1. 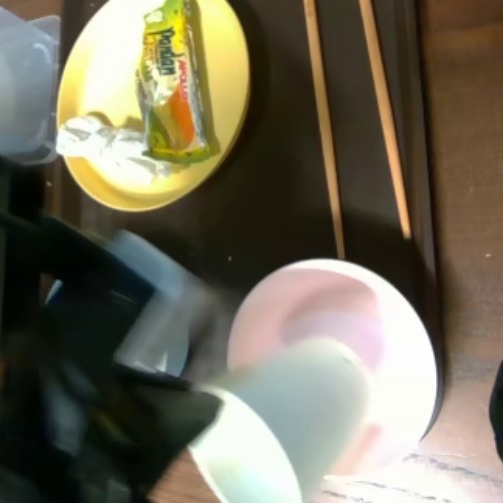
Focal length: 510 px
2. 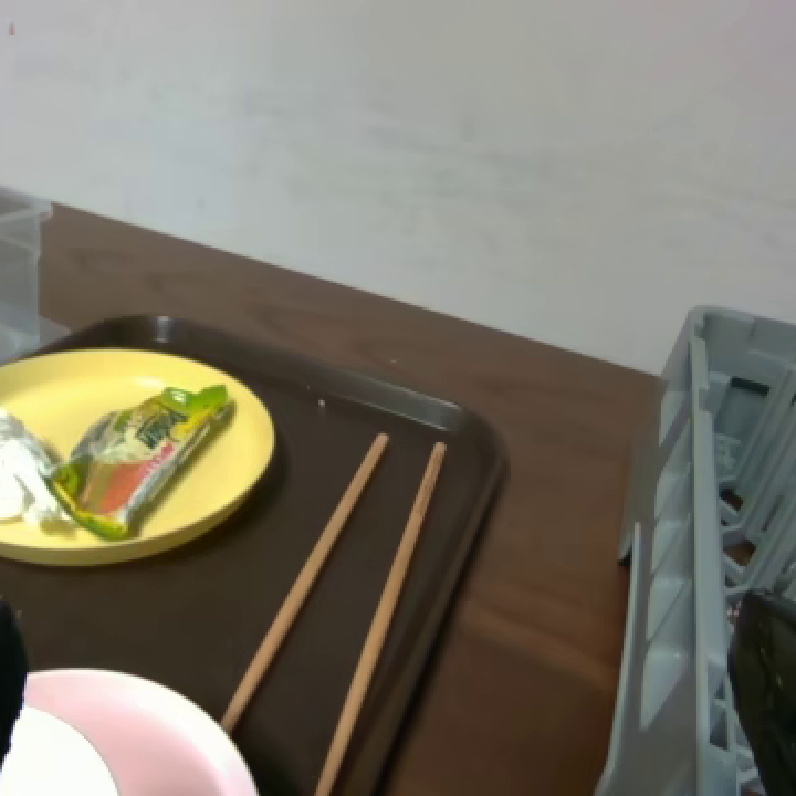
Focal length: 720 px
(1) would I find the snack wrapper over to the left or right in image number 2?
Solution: Left
